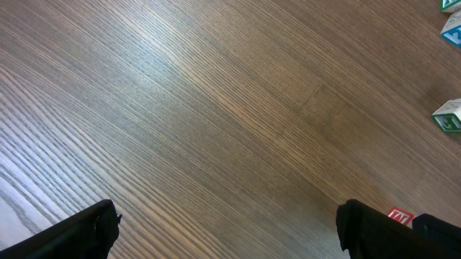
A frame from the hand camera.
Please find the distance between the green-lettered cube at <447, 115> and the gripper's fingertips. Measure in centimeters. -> 31.3 cm.
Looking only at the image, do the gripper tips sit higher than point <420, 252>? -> Yes.
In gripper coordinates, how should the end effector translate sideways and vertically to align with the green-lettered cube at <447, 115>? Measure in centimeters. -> 25.3 cm to the right and 3.2 cm down.
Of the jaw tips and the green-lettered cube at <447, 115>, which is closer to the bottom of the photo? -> The jaw tips.
